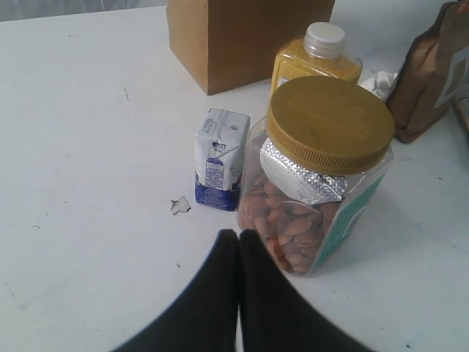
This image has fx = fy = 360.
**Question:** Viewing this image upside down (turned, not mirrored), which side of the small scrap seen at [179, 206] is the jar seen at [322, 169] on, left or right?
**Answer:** left

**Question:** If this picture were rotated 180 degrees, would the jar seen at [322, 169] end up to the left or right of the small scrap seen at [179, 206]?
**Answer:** left

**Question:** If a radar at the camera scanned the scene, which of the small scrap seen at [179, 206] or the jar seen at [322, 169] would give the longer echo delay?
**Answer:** the small scrap

